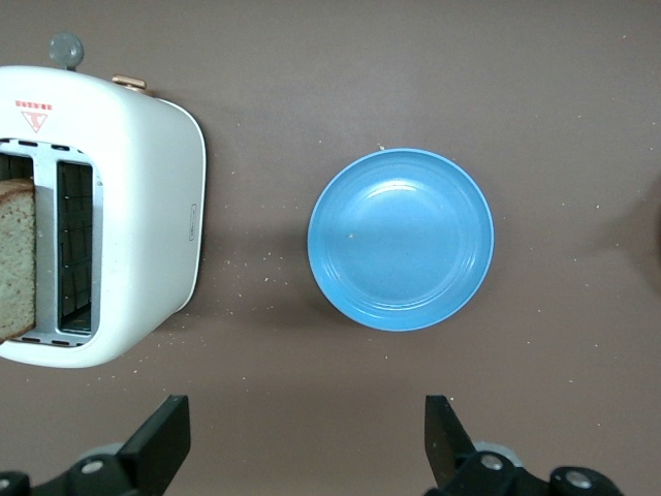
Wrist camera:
<question>I need to know whether the blue plate at (400, 233) is less than 23 cm from the hand's fingertips. (yes/no)</question>
<answer>No</answer>
<question>The toaster at (111, 154) is the target. How far do I shift sideways and vertically to align? [cm] Reply in plain English.</question>
<answer>Correction is 14 cm to the left and 12 cm up.</answer>
<question>How far forward is the toaster at (111, 154), measured from the fingertips along where the gripper points? [cm] Reply in plain English.</question>
<answer>Around 12 cm forward.</answer>
<question>How far left or right of the fingertips is the slice at (17, 191)? [cm] Reply in plain English.</question>
<answer>Estimate: 20 cm to the left.</answer>
